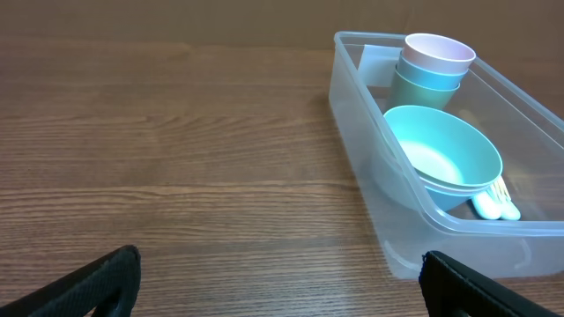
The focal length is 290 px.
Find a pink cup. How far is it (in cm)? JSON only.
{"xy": [455, 57], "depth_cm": 32.0}
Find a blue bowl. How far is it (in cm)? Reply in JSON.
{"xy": [435, 80], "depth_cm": 31.0}
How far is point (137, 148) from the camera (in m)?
0.330
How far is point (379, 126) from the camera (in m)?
0.240
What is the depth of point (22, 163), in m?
0.298
